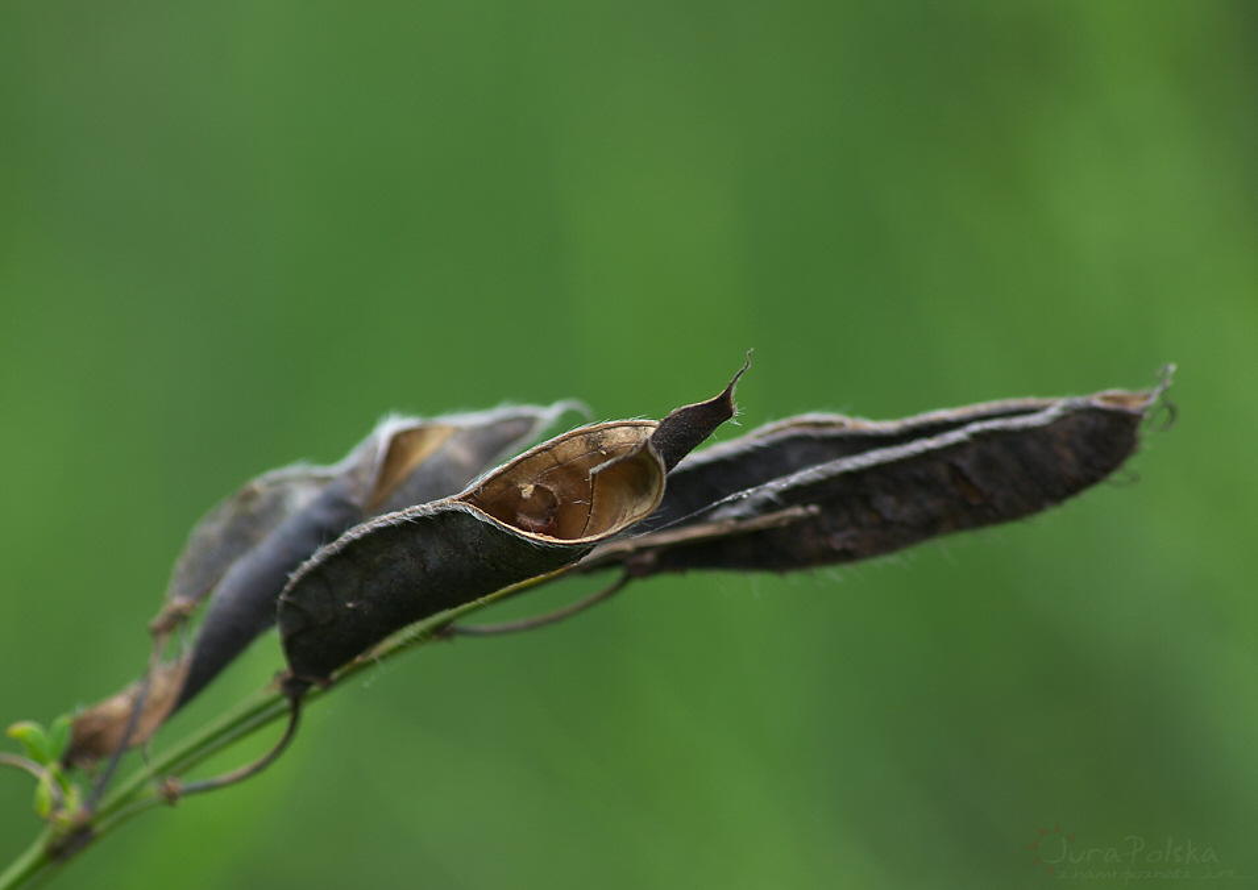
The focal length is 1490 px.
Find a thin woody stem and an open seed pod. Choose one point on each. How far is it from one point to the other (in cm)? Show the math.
Thin woody stem: at (542, 618), depth ~ 10.3 cm
Open seed pod: at (481, 535), depth ~ 8.0 cm
Gap across the image ~ 0.7 cm
Depth gap = 10.3 - 8.0 = 2.3 cm
Straight-line distance = sqrt(gap across the image**2 + depth gap**2) = sqrt(0.7**2 + 2.3**2) = 2.4 cm
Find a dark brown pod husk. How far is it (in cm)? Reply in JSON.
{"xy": [879, 482], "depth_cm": 9.4}
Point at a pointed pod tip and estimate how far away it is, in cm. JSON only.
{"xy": [694, 423], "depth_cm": 7.5}
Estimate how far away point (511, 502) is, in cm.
8.1
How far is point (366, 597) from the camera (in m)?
0.09
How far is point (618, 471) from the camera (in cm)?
7.8
